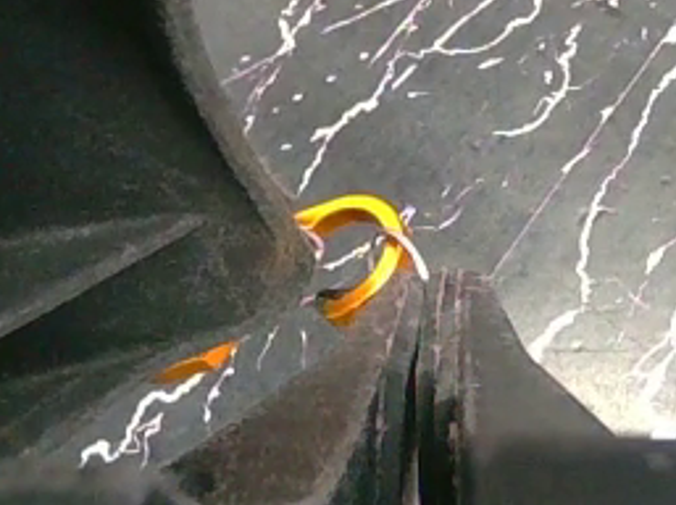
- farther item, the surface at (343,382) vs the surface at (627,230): surface at (627,230)
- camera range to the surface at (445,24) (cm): 28.8
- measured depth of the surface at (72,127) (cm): 10.4
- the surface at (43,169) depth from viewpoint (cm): 10.5
